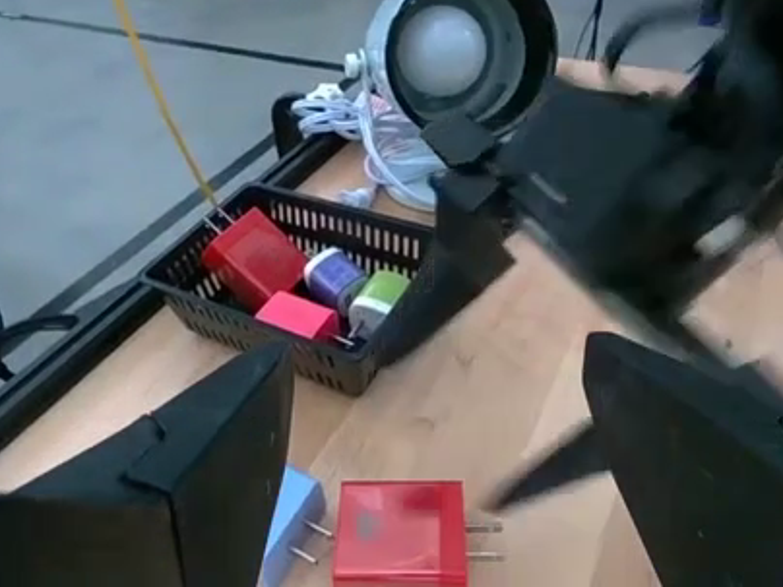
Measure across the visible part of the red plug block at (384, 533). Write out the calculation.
Actual span ≈ 5.4 cm
Edge pixels: (336, 533), (466, 533)
Span in the image = 466 - 336 = 130 px
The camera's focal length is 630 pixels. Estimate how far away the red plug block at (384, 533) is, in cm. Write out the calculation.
Distance = focal length · actual span / span in the image = 630 · 5.4 / 130 = 26.2 cm
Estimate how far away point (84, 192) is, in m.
2.228
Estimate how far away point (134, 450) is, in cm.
6.6
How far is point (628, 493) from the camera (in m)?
0.091
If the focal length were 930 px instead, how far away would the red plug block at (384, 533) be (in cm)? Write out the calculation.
Distance = focal length · actual span / span in the image = 930 · 5.4 / 130 = 38.6 cm
